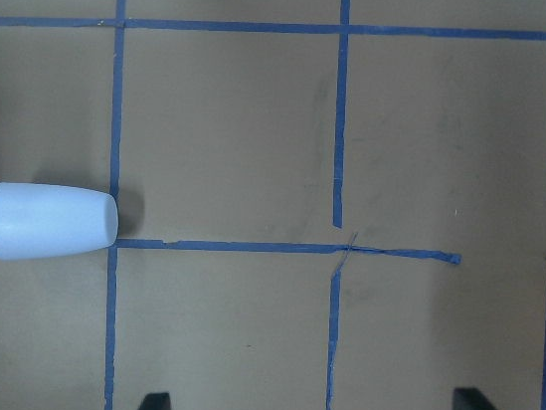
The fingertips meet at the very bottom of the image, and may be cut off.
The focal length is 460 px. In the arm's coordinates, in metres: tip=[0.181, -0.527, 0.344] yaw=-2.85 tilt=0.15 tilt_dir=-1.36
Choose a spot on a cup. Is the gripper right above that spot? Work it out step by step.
Cup: pixel (35, 220)
Spot straight below the gripper: (285, 301)
Error right in the picture ≈ -0.235 m
Error up in the picture ≈ 0.087 m
Picture right, in the arm's axes = (cos(yaw), sin(yaw)) = (cos(-2.85), sin(-2.85)) = (-0.958, -0.287)
Picture up, in the arm's axes = (-sin(yaw), cos(yaw)) = (0.287, -0.958)
Move = error right * picture right + error up * picture up = -0.235 * (-0.958, -0.287) + 0.087 * (0.287, -0.958) = (0.250, -0.016) m
New position = tip + move = (0.181, -0.527) + (0.250, -0.016) = (0.431, -0.543) m
Distance to move = sqrt(0.250^2 + (-0.016)^2) = 0.251 m
Lined up (within 0.02 m)? 0.251 >= 0.02, so no
